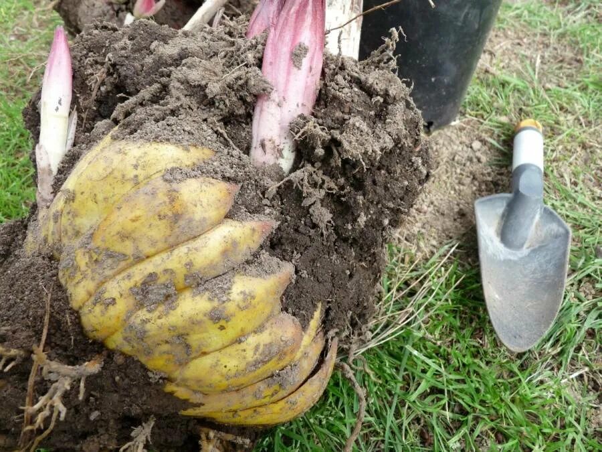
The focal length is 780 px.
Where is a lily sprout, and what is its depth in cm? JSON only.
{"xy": [54, 116], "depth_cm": 67.4}
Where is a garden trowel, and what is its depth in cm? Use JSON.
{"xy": [522, 248], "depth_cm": 86.0}
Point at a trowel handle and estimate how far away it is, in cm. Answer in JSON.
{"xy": [524, 186], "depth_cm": 85.1}
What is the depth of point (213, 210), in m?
0.59
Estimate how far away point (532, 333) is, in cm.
79.0
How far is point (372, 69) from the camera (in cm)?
68.2
